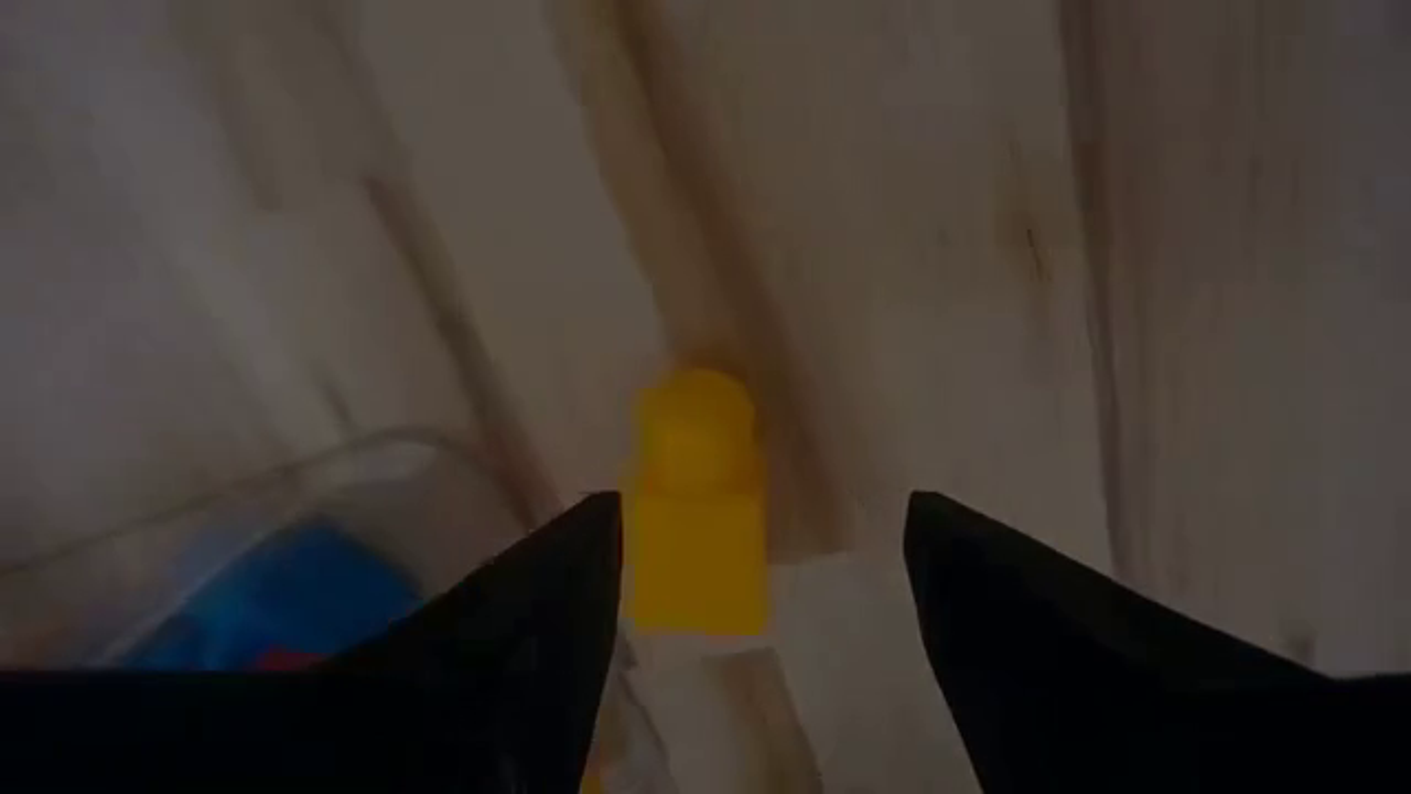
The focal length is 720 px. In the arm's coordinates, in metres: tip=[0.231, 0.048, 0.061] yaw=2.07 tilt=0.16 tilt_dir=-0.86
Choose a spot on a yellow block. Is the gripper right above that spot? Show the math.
Yellow block: at (699, 508)
Spot straight below the gripper: (797, 379)
Offset right in the image ≈ -0.019 m
Offset up in the image ≈ -0.019 m
Image right, in the arm's axes = (cos(yaw), sin(yaw)) = (cos(2.07), sin(2.07)) = (-0.479, 0.878)
Image up, in the arm's axes = (-sin(yaw), cos(yaw)) = (-0.878, -0.479)
Move = offset right × image right + offset up × image up = -0.019 × (-0.479, 0.878) + (-0.019) × (-0.878, -0.479) = (0.026, -0.008) m
Goal = tip + move = (0.231, 0.048) + (0.026, -0.008) = (0.257, 0.040) m
Length of the move = √(0.026² + (-0.008)²) = 0.027 m
Lined up (within 0.02 m)? 0.027 ≥ 0.02, so no
